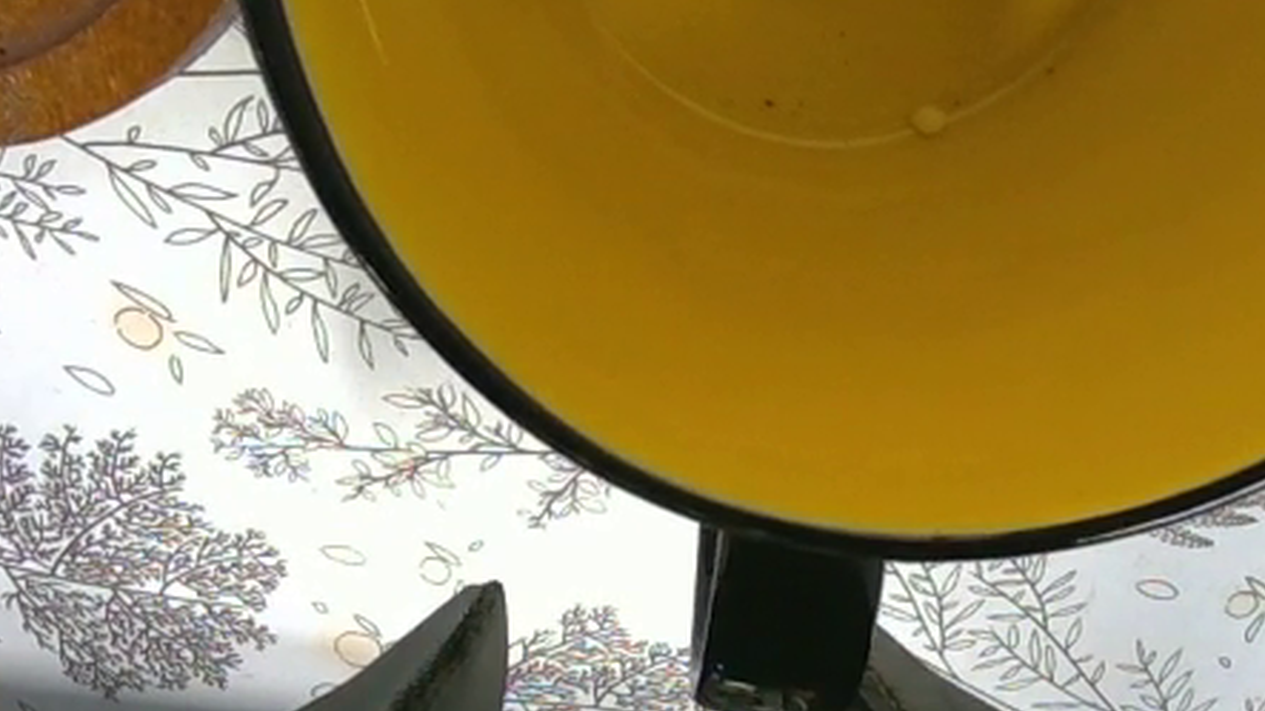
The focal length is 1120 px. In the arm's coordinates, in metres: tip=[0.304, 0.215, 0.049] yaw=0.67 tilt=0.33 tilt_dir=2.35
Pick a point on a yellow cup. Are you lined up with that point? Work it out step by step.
Yellow cup: at (912, 161)
Spot straight below the gripper: (659, 441)
Error right in the image ≈ 0.033 m
Error up in the image ≈ 0.053 m
Image right, in the arm's axes = (cos(yaw), sin(yaw)) = (cos(0.67), sin(0.67)) = (0.784, 0.621)
Image up, in the arm's axes = (-sin(yaw), cos(yaw)) = (-0.621, 0.784)
Move = error right * image right + error up * image up = 0.033 * (0.784, 0.621) + 0.053 * (-0.621, 0.784) = (-0.007, 0.062) m
Target = tip + move = (0.304, 0.215) + (-0.007, 0.062) = (0.297, 0.277) m
Distance to move = sqrt((-0.007)^2 + 0.062^2) = 0.062 m
Lined up (within 0.02 m)? 0.062 >= 0.02, so no
